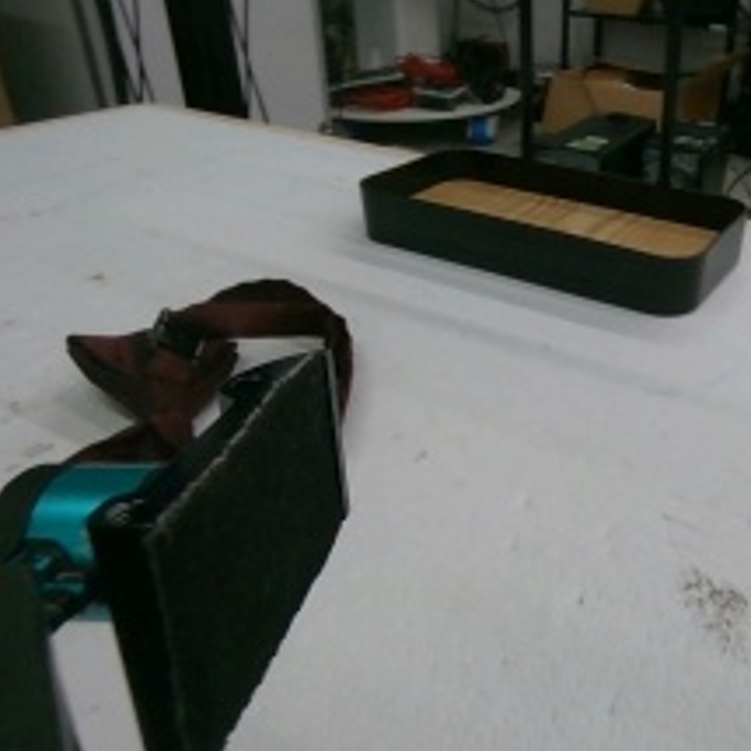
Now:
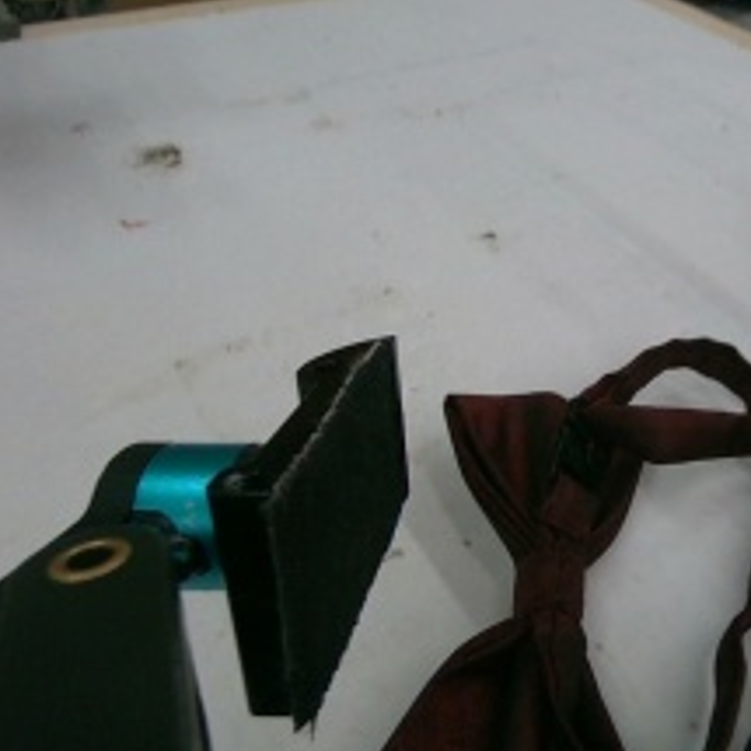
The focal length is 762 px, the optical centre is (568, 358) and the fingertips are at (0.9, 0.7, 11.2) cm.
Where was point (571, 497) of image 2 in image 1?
[169, 360]
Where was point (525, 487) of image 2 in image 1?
[134, 364]
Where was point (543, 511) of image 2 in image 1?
[149, 369]
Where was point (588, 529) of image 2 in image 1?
[188, 377]
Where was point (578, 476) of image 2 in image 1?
[171, 348]
